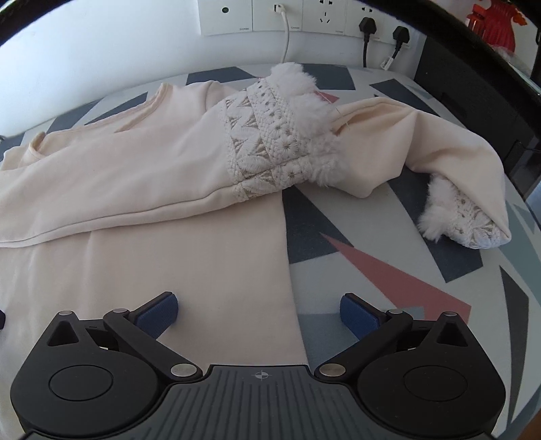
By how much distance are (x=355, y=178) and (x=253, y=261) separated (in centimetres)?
9.9

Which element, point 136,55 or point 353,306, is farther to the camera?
point 136,55

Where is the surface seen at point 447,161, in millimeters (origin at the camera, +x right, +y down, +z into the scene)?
(176, -69, 179)

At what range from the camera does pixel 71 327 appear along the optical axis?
0.220 feet

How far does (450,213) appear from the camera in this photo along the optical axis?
16.3cm

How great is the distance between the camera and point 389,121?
0.201 m

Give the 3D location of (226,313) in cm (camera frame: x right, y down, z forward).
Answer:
(-1.9, 4.6, 14.5)

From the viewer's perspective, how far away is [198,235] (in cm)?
17.5

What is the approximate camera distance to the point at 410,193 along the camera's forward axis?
205 millimetres

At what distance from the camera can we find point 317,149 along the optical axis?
0.493 ft

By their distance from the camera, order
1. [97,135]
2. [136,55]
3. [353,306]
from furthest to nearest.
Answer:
[136,55], [97,135], [353,306]

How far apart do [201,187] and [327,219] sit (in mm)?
97

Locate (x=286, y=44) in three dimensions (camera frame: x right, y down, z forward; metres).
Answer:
(0.047, -0.315, 0.327)

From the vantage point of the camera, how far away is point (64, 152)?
20.5cm

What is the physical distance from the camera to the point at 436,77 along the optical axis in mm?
329

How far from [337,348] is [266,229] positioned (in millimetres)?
91

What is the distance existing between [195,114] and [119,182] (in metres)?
0.112

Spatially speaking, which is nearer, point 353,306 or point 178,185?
point 353,306

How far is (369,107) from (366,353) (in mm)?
227

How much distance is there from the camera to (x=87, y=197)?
7.36 inches

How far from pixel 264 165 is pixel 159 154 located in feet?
0.360

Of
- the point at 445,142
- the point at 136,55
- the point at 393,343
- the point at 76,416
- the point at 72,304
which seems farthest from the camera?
the point at 136,55

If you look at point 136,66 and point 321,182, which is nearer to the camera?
point 321,182
